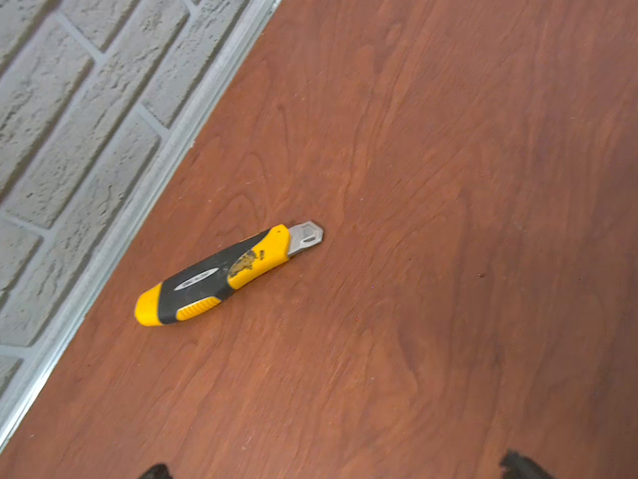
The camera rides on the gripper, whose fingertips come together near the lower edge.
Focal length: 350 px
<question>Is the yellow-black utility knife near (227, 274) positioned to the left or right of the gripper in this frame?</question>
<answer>left</answer>
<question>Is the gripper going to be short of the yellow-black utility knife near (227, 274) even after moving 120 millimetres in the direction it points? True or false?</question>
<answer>true</answer>
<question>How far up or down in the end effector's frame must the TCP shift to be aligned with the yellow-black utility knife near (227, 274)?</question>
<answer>down: 32 millimetres</answer>
